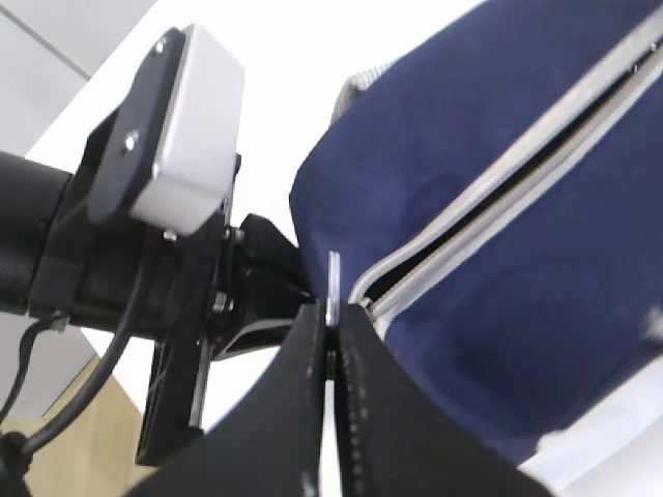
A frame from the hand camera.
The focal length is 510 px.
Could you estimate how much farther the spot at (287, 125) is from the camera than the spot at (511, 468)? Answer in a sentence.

The distance from the camera to the spot at (287, 125) exceeds that to the spot at (511, 468) by 0.451 meters.

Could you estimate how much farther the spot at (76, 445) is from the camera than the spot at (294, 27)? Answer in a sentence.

The distance from the camera to the spot at (76, 445) exceeds that to the spot at (294, 27) by 0.792 meters.

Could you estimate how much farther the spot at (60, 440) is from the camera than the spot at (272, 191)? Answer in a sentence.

The distance from the camera to the spot at (60, 440) exceeds that to the spot at (272, 191) by 0.895 meters.

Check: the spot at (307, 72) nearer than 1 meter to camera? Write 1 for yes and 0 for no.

1

